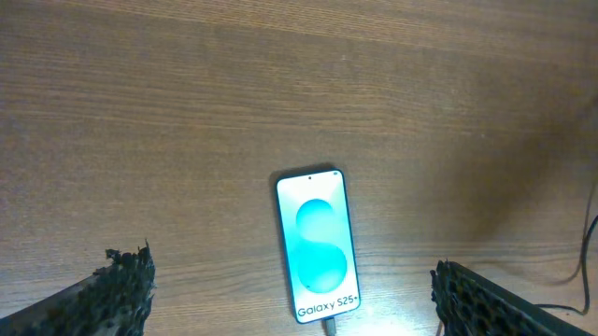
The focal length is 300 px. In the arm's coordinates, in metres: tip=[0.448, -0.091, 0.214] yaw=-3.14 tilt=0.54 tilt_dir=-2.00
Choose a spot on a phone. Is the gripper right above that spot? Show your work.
Phone: at (310, 194)
Where the gripper would land: (245, 206)
Gap right in the image ≈ 0.067 m
Gap up in the image ≈ 0.013 m
Image right, in the arm's axes = (cos(yaw), sin(yaw)) = (cos(-3.14), sin(-3.14)) = (-1.000, -0.002)
Image up, in the arm's axes = (-sin(yaw), cos(yaw)) = (0.002, -1.000)
Move = gap right · image right + gap up · image up = 0.067 · (-1.000, -0.002) + 0.013 · (0.002, -1.000) = (-0.067, -0.013) m
Target = tip + move = (0.448, -0.091) + (-0.067, -0.013) = (0.381, -0.104) m
Length of the move = √((-0.067)² + (-0.013)²) = 0.068 m
Lined up (within 0.02 m)? 0.068 ≥ 0.02, so no
